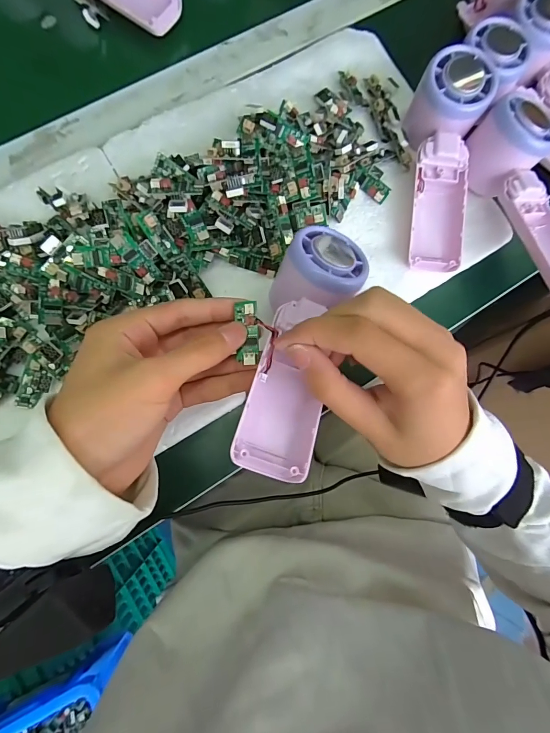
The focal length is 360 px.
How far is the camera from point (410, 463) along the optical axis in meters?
0.21

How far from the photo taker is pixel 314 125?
0.955 ft

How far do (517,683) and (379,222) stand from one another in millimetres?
330

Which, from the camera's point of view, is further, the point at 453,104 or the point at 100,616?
the point at 100,616

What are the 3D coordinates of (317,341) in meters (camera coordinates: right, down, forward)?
(0.022, -0.013, 0.186)

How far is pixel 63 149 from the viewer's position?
31.5 cm

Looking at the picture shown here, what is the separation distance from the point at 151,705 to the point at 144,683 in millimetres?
15

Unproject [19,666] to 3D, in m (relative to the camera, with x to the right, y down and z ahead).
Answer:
(-0.380, 0.446, 0.545)

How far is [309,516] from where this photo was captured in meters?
0.39

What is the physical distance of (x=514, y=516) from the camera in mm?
226

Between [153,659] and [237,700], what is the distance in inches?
3.29

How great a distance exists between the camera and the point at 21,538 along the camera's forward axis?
161 millimetres

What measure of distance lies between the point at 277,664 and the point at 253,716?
0.03 meters

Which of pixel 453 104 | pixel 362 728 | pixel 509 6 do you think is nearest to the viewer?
pixel 362 728

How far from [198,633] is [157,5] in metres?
0.53

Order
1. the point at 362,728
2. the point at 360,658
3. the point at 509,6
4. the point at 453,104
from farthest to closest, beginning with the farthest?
the point at 509,6 → the point at 453,104 → the point at 360,658 → the point at 362,728

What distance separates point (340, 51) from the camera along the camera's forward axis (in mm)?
329

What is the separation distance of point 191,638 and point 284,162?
369mm

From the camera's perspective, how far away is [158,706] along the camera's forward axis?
227 millimetres

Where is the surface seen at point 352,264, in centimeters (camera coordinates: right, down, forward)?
(5.1, -6.8, 23.8)

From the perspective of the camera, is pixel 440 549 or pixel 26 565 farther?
pixel 440 549

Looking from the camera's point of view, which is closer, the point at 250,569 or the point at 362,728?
the point at 362,728

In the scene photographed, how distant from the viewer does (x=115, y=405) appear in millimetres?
179
